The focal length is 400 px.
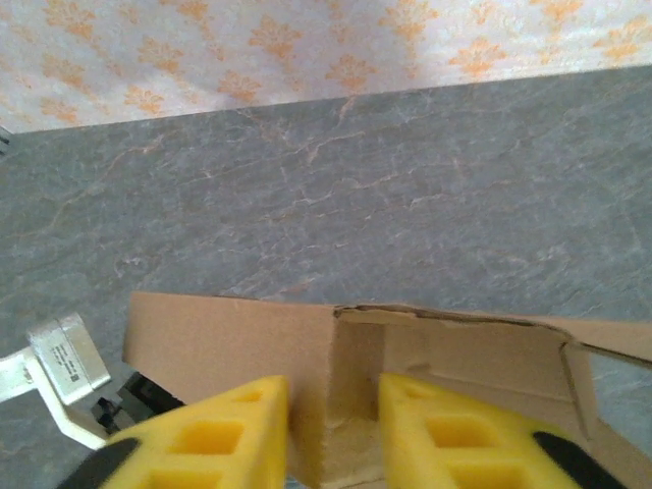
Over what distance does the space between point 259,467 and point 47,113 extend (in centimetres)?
69.5

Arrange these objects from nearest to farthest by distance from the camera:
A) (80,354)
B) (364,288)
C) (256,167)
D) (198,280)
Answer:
(80,354)
(364,288)
(198,280)
(256,167)

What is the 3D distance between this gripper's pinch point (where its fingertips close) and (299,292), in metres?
0.329

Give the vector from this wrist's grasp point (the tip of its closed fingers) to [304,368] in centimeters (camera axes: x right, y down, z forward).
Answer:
(-0.6, -0.5, 0.0)

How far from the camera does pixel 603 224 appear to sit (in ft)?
1.227

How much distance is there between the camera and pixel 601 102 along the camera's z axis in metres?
0.420

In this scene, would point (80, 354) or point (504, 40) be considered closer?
point (80, 354)

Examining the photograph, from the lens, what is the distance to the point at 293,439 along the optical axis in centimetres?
9.2

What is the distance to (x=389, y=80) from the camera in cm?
47.4

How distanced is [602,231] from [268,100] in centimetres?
40.9

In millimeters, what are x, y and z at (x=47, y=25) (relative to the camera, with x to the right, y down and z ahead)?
(-312, -238, 436)

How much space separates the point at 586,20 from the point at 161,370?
0.472m

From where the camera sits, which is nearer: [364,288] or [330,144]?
[364,288]

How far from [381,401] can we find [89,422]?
0.635ft

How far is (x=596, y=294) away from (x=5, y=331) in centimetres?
66.1

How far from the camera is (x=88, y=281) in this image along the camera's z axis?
490 mm

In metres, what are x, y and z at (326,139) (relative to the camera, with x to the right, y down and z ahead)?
(-0.004, -0.124, 0.485)

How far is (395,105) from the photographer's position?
0.480 meters

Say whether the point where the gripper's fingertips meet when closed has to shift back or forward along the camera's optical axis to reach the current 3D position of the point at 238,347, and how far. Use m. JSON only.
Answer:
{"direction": "forward", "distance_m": 0.028}

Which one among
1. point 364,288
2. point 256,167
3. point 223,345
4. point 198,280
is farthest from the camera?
point 256,167

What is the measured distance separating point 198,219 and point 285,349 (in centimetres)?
41.6

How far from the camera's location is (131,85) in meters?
0.512

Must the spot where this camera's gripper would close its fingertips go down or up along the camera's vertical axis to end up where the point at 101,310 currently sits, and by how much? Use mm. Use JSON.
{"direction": "down", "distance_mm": 47}

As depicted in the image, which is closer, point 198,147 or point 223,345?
point 223,345

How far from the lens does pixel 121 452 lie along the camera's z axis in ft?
0.197

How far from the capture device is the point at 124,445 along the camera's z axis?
62mm

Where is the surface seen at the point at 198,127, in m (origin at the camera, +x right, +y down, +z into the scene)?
(-0.180, -0.155, 0.542)
